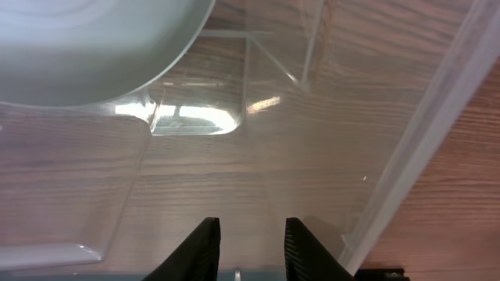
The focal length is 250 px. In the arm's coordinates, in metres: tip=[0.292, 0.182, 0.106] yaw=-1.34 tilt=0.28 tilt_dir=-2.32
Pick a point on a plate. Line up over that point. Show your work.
Plate: pixel (87, 49)
Going straight down, the gripper lands at: (224, 93)
Gap right in the picture ≈ -0.077 m
Gap up in the picture ≈ 0.038 m
Picture right, in the arm's axes = (cos(yaw), sin(yaw)) = (cos(-1.34), sin(-1.34)) = (0.229, -0.973)
Picture up, in the arm's axes = (-sin(yaw), cos(yaw)) = (0.973, 0.229)
Move = gap right × picture right + gap up × picture up = -0.077 × (0.229, -0.973) + 0.038 × (0.973, 0.229) = (0.019, 0.084) m
New position = tip + move = (0.292, 0.182) + (0.019, 0.084) = (0.311, 0.266) m
Distance to move = √(0.019² + 0.084²) = 0.086 m
Lined up before the move (within 0.02 m)? 0.086 ≥ 0.02, so no
